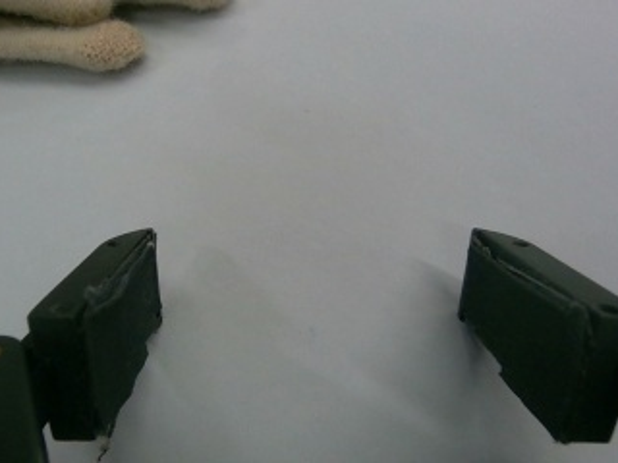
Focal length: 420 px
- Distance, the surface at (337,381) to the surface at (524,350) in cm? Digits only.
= 4.3
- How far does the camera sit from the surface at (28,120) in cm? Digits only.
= 13.2
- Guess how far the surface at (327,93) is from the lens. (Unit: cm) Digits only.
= 14.6
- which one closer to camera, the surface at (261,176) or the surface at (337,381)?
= surface at (337,381)
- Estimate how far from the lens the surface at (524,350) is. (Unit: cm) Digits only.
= 7.6
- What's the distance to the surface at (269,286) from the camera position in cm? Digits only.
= 11.2
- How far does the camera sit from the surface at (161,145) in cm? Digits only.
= 13.1
